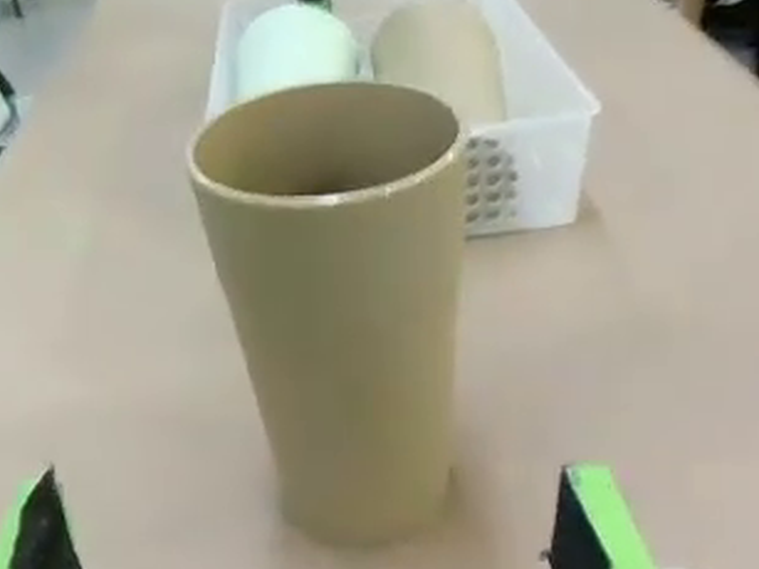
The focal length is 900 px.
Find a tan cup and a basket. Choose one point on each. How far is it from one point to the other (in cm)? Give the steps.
Tan cup: at (302, 159), depth ≈ 30.7 cm
Basket: at (527, 159), depth ≈ 46.1 cm
Difference in the image plane ≈ 11.8 cm
Depth difference = 46.1 − 30.7 = 15.4 cm
Straight-line distance = √(difference in the image plane² + depth difference²) = √(11.8² + 15.4²) = 19.4 cm
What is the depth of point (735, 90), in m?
0.619
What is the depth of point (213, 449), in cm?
38.0
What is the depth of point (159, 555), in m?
0.330
